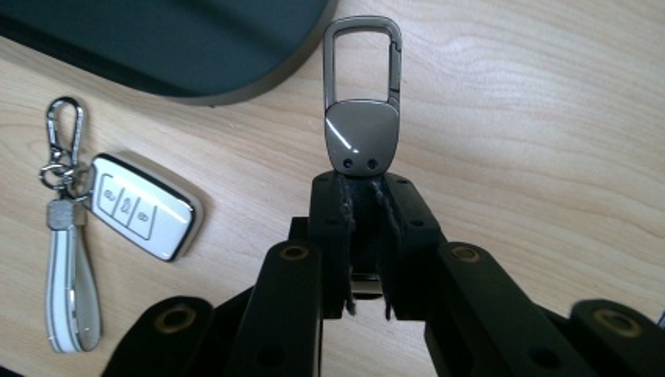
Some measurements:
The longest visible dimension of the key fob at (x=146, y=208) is 0.062 m.
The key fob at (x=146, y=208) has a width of 0.038 m.
